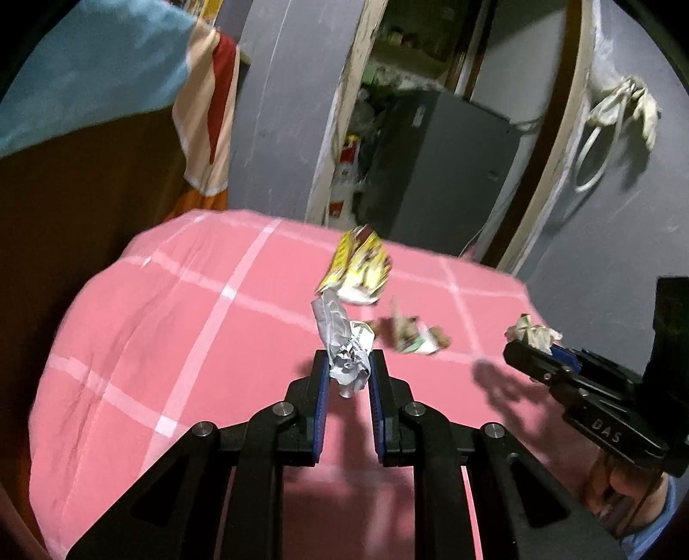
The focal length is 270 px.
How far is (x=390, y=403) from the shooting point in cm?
8.1

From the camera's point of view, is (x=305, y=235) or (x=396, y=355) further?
(x=305, y=235)

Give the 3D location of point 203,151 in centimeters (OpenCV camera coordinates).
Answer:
(-21.7, -20.9, 31.8)

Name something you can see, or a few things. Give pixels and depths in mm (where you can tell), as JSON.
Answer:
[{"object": "blue cloth", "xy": [86, 77]}, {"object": "grey cabinet", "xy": [439, 172], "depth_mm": 949}, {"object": "crumpled silver-grey wrapper", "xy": [342, 340], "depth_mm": 116}, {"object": "yellow snack bag", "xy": [360, 262], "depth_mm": 236}, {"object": "pink checked tablecloth", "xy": [172, 322], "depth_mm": 136}, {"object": "small crumpled scrap", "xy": [413, 337], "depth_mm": 198}]

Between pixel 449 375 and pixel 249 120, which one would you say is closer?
pixel 449 375

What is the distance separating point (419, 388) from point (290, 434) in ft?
0.401

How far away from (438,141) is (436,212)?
1.043ft

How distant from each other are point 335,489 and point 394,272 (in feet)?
0.716

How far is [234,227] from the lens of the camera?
0.784 feet

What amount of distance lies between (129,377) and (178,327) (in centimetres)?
4.6

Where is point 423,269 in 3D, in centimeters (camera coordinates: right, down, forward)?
(9.2, -2.5, 30.3)

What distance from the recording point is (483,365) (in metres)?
0.200

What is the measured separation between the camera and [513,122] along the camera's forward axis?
0.930m

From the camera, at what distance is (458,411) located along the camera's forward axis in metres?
0.157

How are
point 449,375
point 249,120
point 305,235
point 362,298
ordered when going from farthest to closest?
point 249,120
point 305,235
point 362,298
point 449,375

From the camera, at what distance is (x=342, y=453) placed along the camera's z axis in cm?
11.8

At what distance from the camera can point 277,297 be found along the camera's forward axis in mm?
192

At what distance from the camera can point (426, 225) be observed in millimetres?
1108
